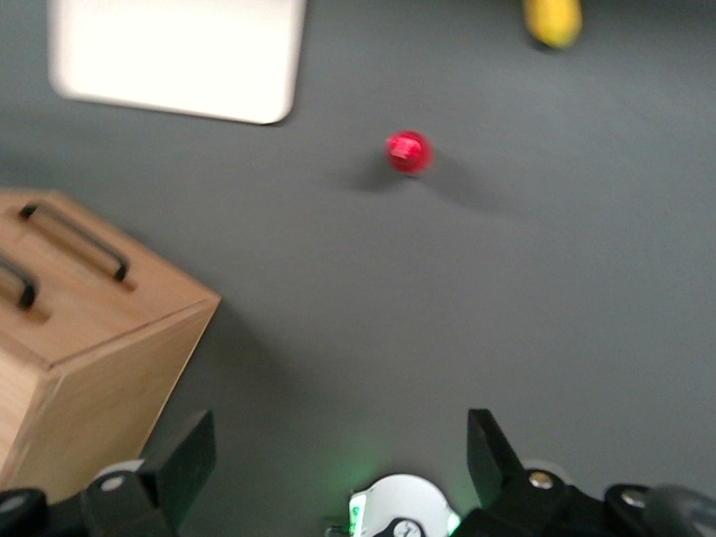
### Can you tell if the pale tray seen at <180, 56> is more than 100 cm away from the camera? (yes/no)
no

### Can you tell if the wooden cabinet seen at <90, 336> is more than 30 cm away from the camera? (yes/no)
yes

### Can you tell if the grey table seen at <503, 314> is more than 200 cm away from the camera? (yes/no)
no

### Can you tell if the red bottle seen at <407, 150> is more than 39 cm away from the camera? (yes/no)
yes

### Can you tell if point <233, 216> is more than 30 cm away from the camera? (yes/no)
yes

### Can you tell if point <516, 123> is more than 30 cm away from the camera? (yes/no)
yes

